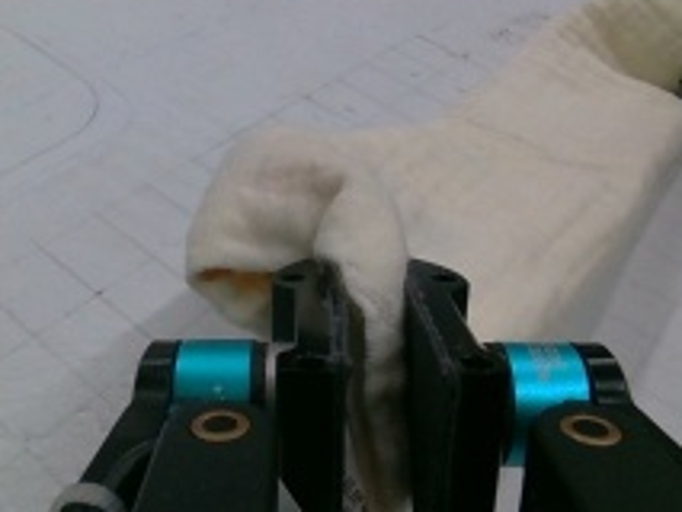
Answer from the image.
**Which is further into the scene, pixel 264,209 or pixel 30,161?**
The more distant is pixel 30,161.

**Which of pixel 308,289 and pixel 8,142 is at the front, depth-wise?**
It looks like pixel 308,289 is nearer.

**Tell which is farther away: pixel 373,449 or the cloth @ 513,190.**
The cloth @ 513,190 is farther.

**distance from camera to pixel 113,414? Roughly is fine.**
Roughly 153 millimetres from the viewpoint.

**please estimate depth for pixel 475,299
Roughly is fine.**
I'd say 181 millimetres.

